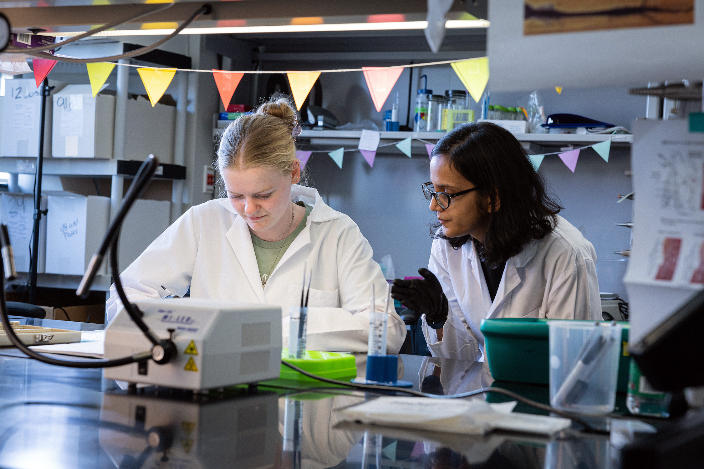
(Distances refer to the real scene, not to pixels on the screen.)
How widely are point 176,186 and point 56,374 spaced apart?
2616mm

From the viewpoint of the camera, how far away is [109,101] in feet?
10.6

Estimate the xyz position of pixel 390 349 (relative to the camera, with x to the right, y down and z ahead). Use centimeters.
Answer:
(9, 28, 156)

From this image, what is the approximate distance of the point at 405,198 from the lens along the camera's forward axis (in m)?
3.79

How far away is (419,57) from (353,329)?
8.43 feet

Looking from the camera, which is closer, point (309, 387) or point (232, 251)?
point (309, 387)

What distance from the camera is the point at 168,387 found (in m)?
1.02

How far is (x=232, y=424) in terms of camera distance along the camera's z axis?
0.81 metres

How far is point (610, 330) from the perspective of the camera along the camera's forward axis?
0.89 meters

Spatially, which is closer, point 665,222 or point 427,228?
point 665,222

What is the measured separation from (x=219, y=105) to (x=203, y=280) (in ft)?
7.25

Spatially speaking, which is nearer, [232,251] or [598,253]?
[232,251]

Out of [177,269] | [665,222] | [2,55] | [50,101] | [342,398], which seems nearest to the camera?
[665,222]

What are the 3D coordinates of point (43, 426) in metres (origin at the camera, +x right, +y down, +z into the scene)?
(-0.36, 0.23, 0.77)

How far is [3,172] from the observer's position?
347cm

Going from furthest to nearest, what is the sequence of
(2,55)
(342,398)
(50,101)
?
(50,101) > (2,55) > (342,398)

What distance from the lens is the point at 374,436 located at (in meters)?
0.78

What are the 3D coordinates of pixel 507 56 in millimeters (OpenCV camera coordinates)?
(159, -183, 667)

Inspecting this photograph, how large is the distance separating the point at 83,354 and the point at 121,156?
7.25 feet

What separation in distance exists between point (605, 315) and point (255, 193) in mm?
1961

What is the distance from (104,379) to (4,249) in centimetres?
26

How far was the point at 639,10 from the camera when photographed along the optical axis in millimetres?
619

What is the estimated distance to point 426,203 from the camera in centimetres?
374
